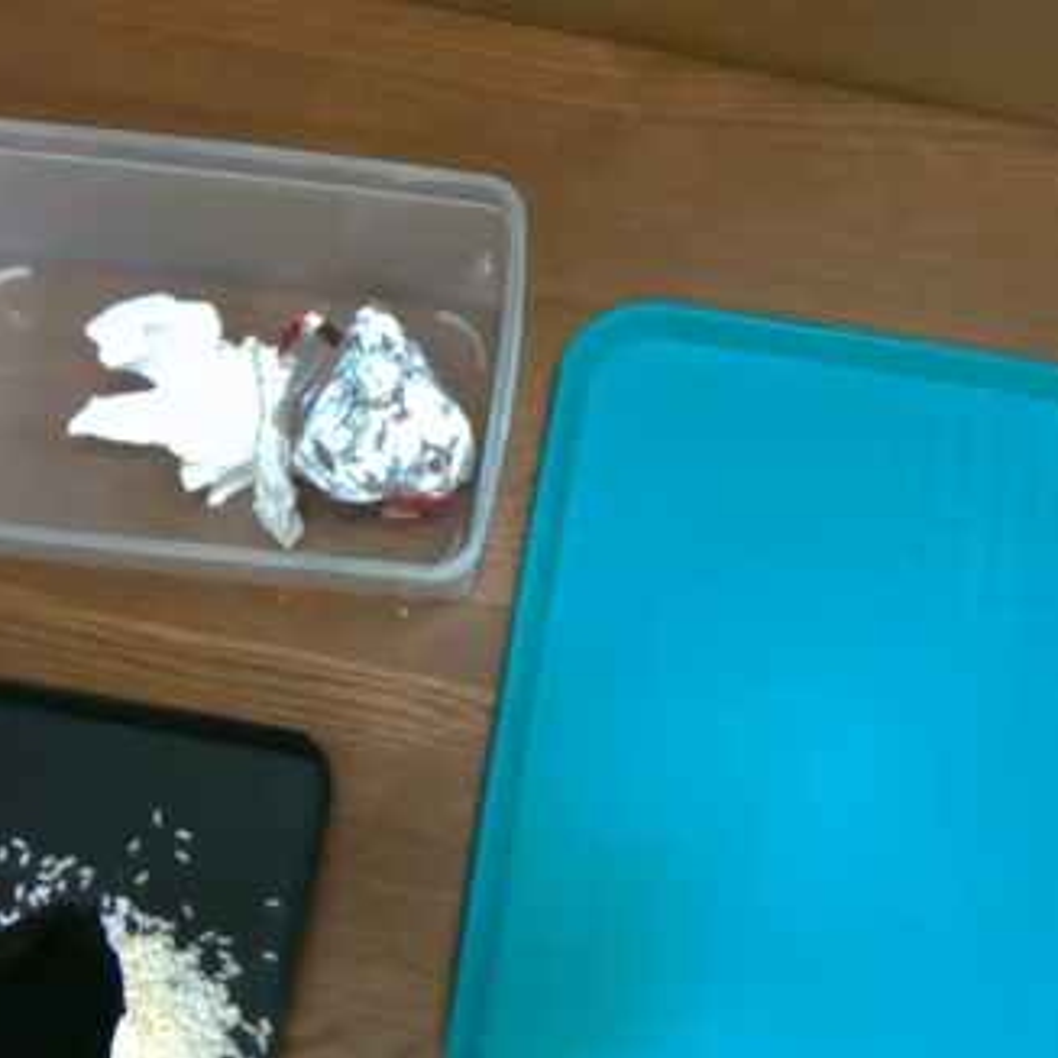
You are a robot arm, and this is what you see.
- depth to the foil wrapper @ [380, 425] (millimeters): 490
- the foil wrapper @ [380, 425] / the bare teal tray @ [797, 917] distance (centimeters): 30
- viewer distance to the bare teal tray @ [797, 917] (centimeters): 49
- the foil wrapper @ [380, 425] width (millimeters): 79
